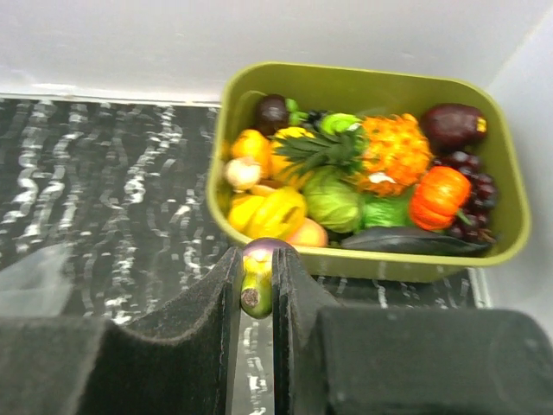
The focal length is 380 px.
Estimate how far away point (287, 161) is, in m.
0.500
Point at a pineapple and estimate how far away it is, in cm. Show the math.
Location: (377, 150)
Edges: (279, 155), (431, 155)
Apparent size = 431 − 279 = 152 px
Actual size ≈ 18.5 cm
Depth = focal length × actual size ÷ apparent size = 380 × 18.5 ÷ 152 = 46.2 cm
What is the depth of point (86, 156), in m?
0.627
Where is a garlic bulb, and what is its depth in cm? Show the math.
Location: (242, 173)
Edges: (228, 181), (257, 163)
Apparent size = √((257 − 228)² + (181 − 163)²) = 34 px
Actual size ≈ 4.7 cm
Depth = focal length × actual size ÷ apparent size = 380 × 4.7 ÷ 34 = 52.5 cm
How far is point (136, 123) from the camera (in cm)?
66.3
